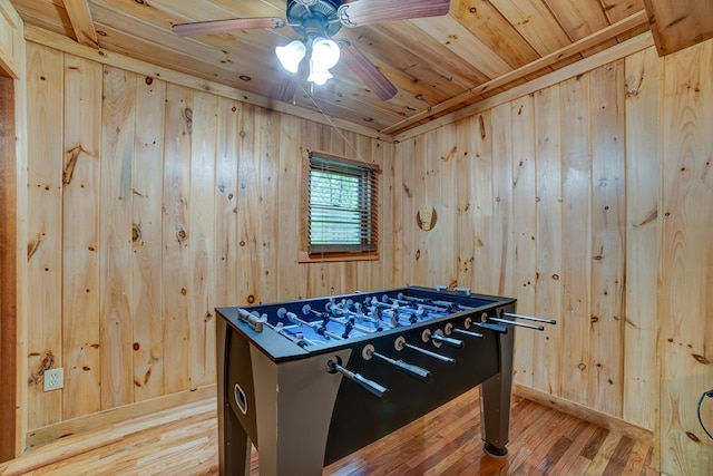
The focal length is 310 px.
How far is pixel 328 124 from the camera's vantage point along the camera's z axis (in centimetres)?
301

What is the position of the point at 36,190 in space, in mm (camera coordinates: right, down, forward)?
(-1863, -279, 1774)

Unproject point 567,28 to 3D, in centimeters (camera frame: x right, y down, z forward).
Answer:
(123, -122, 178)

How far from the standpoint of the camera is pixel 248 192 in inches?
100

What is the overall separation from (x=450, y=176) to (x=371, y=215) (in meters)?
0.93

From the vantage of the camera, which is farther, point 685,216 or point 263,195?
point 263,195

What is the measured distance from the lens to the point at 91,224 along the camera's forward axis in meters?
1.94

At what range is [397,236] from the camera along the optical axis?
138 inches

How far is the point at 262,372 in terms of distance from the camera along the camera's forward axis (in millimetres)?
976

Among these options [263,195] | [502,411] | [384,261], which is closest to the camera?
[502,411]

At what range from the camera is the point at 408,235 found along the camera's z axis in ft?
11.1

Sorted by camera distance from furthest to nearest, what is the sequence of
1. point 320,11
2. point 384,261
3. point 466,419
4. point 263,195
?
1. point 384,261
2. point 263,195
3. point 466,419
4. point 320,11

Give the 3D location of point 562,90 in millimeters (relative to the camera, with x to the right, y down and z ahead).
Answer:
(1479, -1058, 2195)

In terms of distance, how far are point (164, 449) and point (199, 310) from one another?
87cm

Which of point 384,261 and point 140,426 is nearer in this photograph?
point 140,426

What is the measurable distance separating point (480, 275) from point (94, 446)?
2.88m

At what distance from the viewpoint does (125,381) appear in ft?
6.65

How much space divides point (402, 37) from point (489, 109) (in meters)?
1.17

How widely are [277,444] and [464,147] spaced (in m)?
2.70

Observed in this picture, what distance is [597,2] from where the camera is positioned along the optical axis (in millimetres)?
1586

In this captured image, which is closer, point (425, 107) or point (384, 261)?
point (425, 107)

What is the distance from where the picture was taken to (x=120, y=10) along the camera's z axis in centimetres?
163

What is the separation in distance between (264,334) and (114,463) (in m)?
1.42
